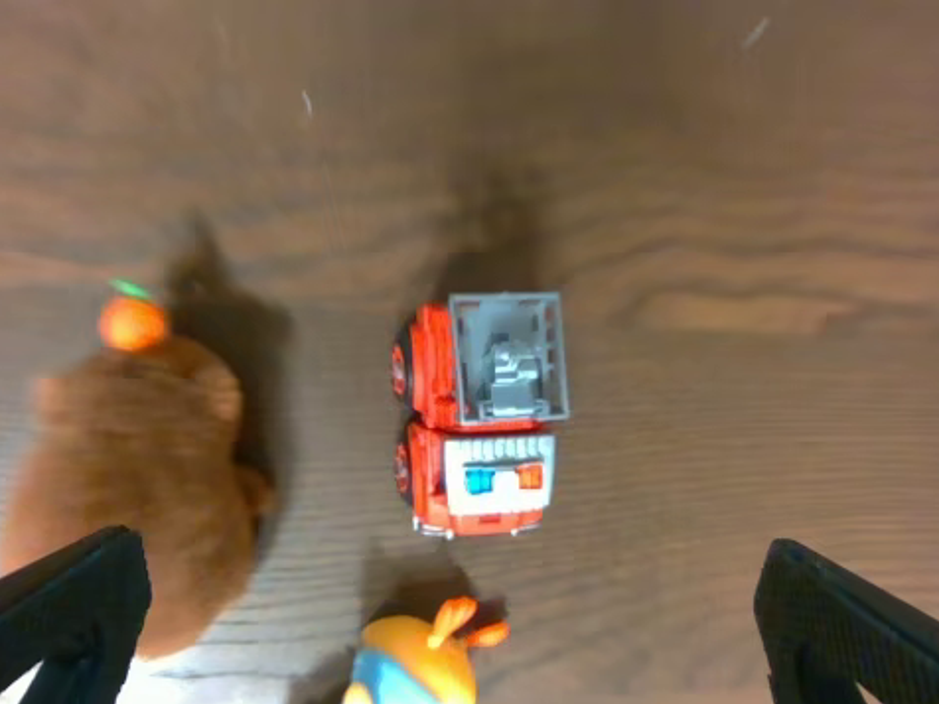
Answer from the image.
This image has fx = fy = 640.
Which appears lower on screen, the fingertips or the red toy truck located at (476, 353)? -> the fingertips
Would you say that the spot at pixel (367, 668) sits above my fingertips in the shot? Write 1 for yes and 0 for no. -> 0
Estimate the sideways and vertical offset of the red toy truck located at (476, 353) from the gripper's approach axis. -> 1.1 centimetres to the right, then 2.1 centimetres down
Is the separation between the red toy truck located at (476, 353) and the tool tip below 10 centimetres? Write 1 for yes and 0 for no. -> 0
